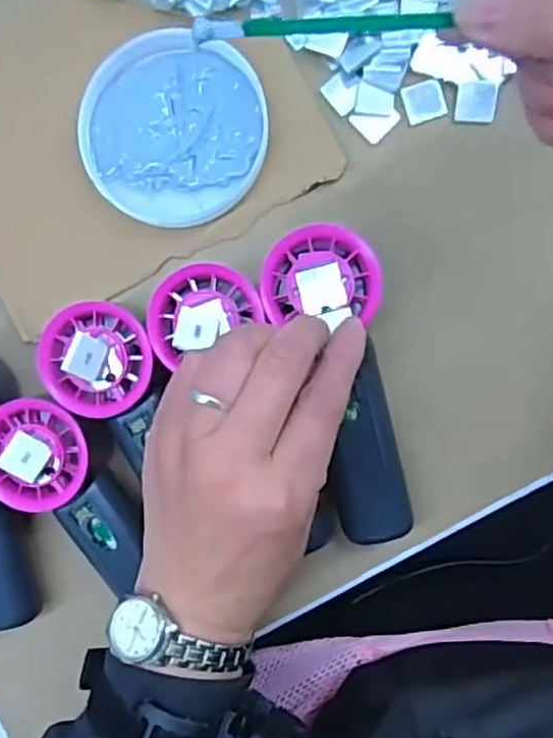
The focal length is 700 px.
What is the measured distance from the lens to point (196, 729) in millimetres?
291

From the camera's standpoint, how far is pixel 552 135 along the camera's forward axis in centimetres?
27.4

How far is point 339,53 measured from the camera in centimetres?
38.4

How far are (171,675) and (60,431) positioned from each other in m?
0.131

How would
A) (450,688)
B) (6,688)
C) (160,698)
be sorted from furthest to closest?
(6,688) → (160,698) → (450,688)

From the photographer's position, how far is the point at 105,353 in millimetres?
343

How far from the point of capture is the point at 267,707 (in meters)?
0.332

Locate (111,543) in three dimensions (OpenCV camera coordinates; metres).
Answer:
(-0.087, 0.092, 0.358)

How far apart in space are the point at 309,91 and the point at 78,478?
0.240 meters

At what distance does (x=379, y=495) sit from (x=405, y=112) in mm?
205

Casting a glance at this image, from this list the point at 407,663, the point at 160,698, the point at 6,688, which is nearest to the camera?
the point at 160,698

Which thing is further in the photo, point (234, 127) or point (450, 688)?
point (234, 127)

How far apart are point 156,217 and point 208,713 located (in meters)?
0.253

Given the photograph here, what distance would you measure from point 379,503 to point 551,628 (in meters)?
0.125

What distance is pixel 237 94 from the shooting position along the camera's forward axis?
38.7 cm

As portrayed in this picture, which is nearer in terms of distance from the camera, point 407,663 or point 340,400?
point 340,400

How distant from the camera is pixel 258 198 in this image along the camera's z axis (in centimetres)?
38.7

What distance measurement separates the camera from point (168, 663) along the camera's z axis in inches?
11.44

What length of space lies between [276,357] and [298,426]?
0.030 m

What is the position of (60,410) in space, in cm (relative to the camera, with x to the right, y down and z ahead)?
(-10.9, 2.1, 34.4)

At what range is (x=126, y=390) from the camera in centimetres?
34.7

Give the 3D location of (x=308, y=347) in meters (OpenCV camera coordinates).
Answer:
(0.012, -0.008, 0.281)
